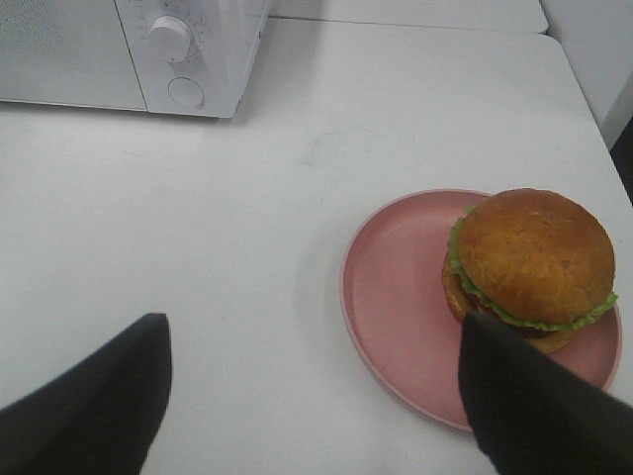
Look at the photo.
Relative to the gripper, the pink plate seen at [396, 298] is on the right.
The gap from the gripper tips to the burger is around 22.8 cm.
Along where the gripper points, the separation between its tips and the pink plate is 23.9 cm.
